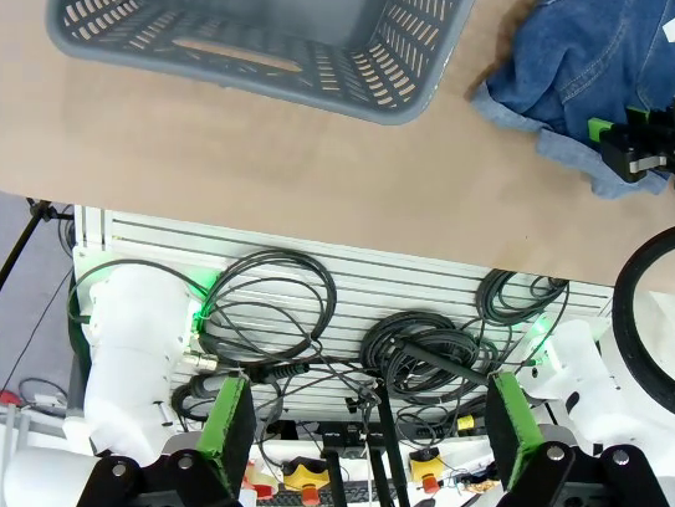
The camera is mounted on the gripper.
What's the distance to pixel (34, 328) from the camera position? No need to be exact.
63 in
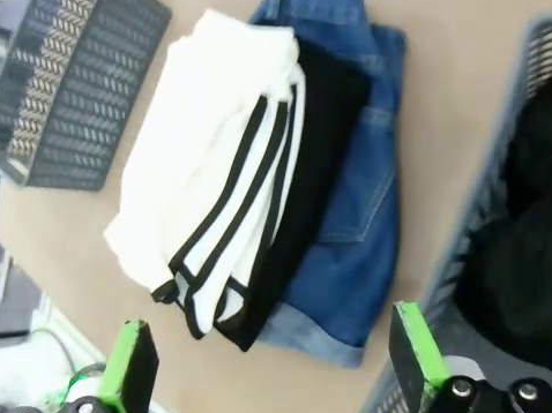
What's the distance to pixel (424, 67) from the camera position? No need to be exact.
14 in
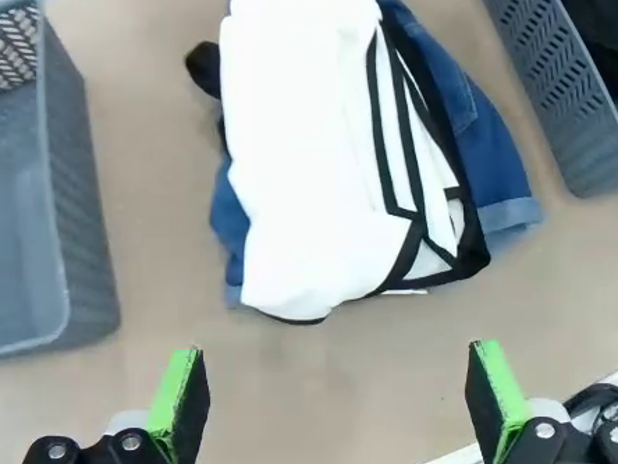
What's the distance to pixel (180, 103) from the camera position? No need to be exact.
19 in
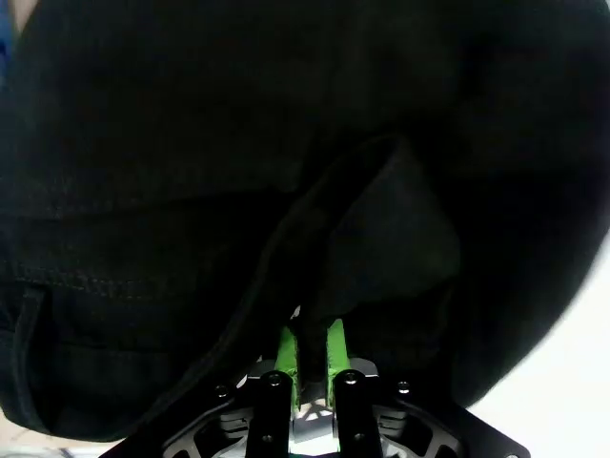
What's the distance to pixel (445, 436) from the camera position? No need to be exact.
3 in
